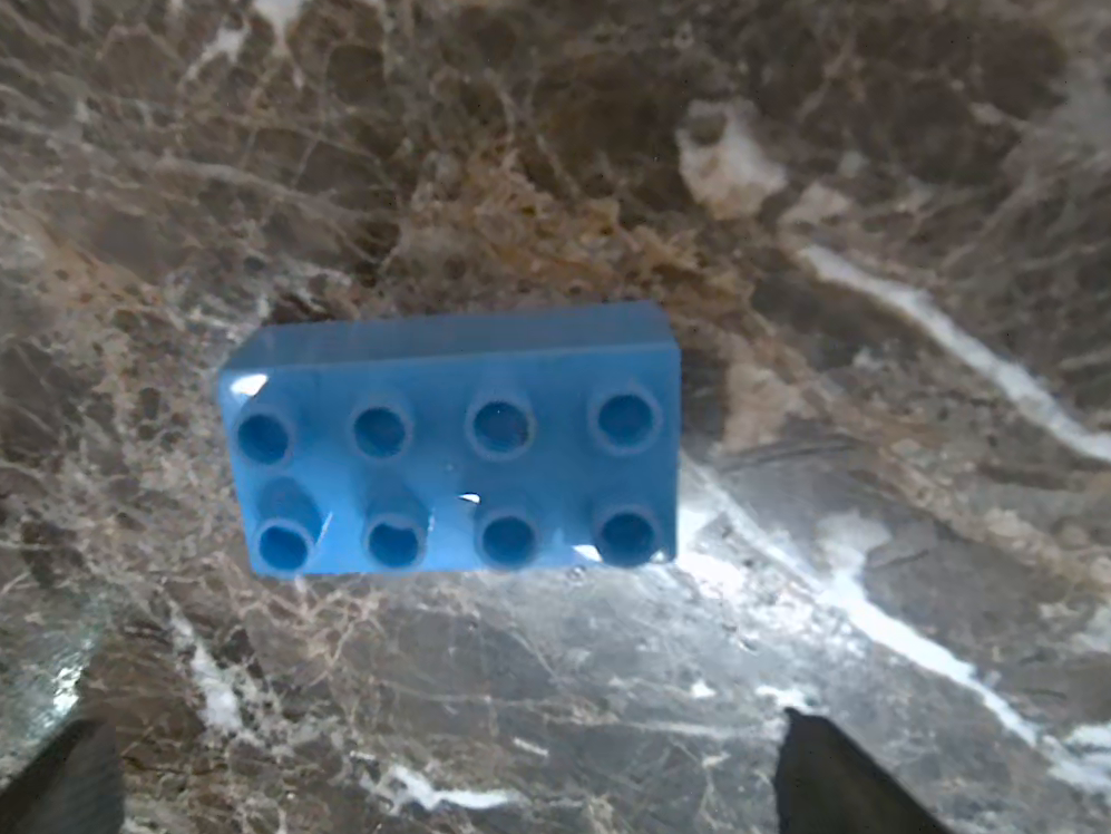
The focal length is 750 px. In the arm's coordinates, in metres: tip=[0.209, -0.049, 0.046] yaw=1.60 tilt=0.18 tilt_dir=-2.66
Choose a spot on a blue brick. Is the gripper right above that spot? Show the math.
Blue brick: at (436, 444)
Where the gripper would land: (465, 570)
Gap right in the image ≈ -0.003 m
Gap up in the image ≈ 0.032 m
Image right, in the arm's axes = (cos(yaw), sin(yaw)) = (cos(1.60), sin(1.60)) = (-0.029, 1.000)
Image up, in the arm's axes = (-sin(yaw), cos(yaw)) = (-1.000, -0.029)
Move = gap right * image right + gap up * image up = -0.003 * (-0.029, 1.000) + 0.032 * (-1.000, -0.029) = (-0.032, -0.004) m
New position = tip + move = (0.209, -0.049) + (-0.032, -0.004) = (0.177, -0.053) m
Distance to move = sqrt((-0.032)^2 + (-0.004)^2) = 0.032 m
Lined up (within 0.02 m)? 0.032 >= 0.02, so no
